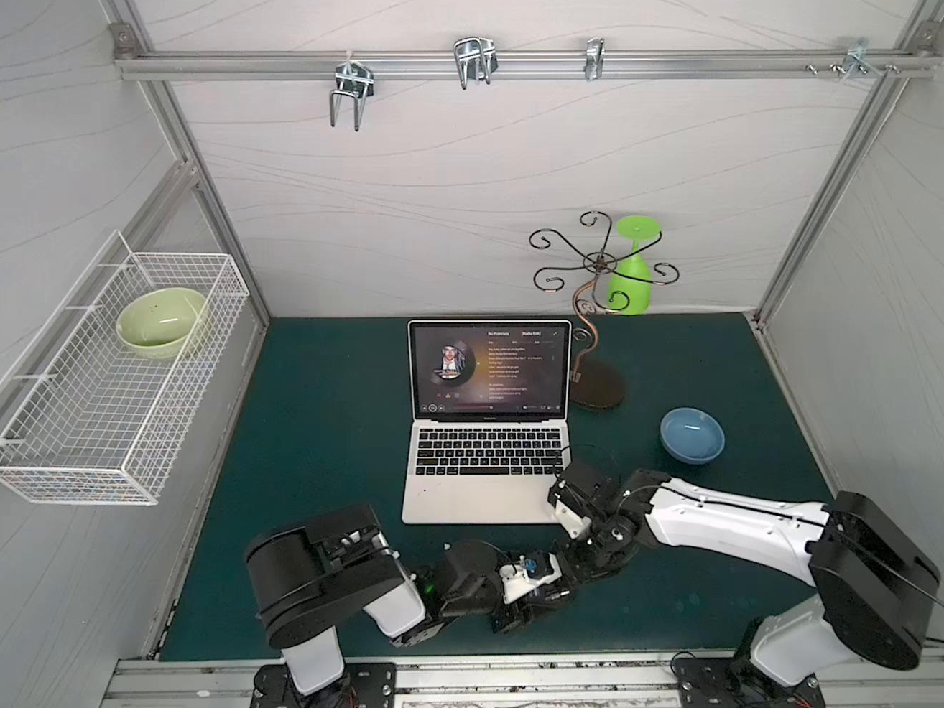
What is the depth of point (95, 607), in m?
0.73
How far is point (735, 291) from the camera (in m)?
1.23
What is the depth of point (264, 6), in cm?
78.8
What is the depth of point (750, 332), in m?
1.23
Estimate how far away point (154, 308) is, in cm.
74.6
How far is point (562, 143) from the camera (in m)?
0.94
